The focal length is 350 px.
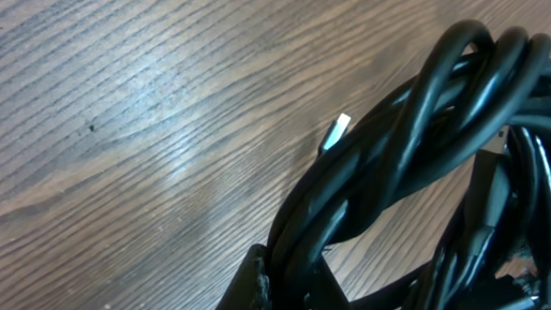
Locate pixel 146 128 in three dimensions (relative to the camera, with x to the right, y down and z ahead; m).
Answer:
(-0.083, -0.018, 0.228)

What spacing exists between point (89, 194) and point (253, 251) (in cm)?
16.6

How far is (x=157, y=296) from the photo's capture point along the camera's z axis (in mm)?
228

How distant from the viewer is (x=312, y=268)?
7.9 cm

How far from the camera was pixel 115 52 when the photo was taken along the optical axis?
22.3 cm

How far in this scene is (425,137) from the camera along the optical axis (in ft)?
0.257

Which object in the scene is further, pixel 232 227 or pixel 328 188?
pixel 232 227

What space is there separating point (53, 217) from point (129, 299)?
67 mm

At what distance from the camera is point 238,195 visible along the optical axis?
0.818ft

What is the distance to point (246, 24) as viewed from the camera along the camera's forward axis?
10.06 inches

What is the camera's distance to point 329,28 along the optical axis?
28.1 cm

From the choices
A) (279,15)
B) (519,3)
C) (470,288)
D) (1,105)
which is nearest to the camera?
(470,288)

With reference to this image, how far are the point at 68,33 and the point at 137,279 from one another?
6.20 inches

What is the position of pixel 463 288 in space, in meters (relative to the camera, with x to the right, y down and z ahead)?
(0.065, 0.046, 0.118)

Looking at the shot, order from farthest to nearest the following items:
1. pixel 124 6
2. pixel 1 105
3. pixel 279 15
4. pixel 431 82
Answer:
pixel 279 15 > pixel 124 6 > pixel 1 105 > pixel 431 82

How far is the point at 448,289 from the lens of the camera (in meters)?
0.115

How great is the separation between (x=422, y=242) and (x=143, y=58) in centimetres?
27.3

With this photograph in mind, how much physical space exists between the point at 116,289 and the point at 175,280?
3.5cm

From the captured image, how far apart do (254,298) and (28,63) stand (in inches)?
8.42

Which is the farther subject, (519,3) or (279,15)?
(519,3)

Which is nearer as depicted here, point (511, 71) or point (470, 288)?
point (511, 71)

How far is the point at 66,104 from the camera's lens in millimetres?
213

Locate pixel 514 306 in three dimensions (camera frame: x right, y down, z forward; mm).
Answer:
(80, 51, 115)
